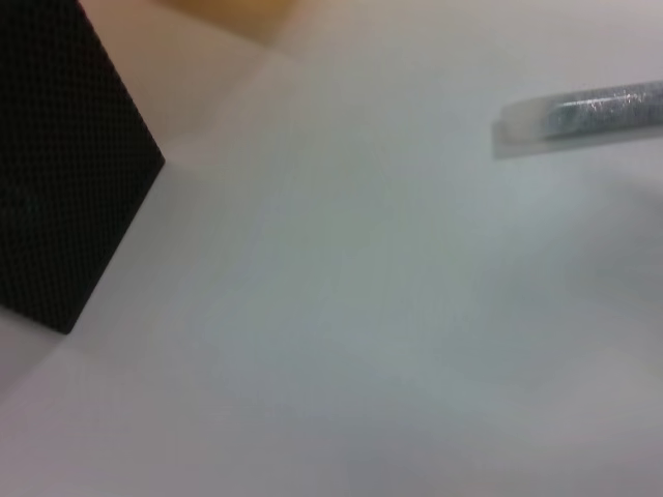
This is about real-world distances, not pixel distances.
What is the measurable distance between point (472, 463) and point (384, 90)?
13.8cm

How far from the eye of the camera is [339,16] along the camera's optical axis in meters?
0.255

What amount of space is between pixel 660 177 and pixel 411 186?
9.0 cm

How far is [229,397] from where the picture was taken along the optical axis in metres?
0.205

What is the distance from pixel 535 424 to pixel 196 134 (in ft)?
0.511

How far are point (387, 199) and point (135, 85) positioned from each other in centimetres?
10.6

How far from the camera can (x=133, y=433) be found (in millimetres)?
202

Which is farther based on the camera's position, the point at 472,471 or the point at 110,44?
the point at 110,44

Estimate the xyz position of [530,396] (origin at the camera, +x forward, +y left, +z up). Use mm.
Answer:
(206, -67, -47)

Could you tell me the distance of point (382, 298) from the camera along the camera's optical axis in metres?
0.216

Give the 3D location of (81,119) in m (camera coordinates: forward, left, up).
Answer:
(0.169, 0.065, 0.035)

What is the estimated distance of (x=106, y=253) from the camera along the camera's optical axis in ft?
0.701

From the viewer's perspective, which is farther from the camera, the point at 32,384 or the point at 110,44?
the point at 110,44

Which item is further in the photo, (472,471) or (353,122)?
(353,122)

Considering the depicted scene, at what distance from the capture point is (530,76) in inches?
9.66

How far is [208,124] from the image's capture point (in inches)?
9.38

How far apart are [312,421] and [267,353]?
27 millimetres

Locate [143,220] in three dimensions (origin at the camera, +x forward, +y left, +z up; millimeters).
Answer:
(225, 64, 11)

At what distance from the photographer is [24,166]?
0.154 meters

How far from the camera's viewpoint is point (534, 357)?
21.0 centimetres

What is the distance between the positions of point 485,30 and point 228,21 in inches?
4.02
